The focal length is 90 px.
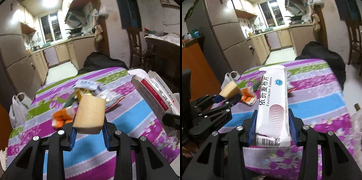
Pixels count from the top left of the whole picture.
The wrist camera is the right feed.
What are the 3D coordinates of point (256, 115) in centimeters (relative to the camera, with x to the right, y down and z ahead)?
(-2.1, 3.3, 10.7)

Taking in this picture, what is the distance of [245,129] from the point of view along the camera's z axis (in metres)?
0.077

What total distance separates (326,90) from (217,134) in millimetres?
324

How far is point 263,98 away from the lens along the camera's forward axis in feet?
0.396

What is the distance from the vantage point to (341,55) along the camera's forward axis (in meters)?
1.091

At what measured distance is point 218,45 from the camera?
2.342 ft

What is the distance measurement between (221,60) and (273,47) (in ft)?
8.432

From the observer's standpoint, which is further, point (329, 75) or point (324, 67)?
point (324, 67)

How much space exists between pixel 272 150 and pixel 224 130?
20.7cm

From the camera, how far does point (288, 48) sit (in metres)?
2.771

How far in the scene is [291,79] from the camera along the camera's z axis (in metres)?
0.377

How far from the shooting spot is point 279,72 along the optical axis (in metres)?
0.152

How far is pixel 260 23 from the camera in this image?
2.654 meters

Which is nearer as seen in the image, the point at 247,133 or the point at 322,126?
the point at 247,133

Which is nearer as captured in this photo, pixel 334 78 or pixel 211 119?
pixel 211 119

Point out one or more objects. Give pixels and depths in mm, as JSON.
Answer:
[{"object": "long white tablet box", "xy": [273, 105], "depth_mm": 115}]

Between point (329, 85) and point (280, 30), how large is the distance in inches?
119.84

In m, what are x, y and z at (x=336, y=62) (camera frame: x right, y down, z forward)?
(0.906, -0.391, 0.888)
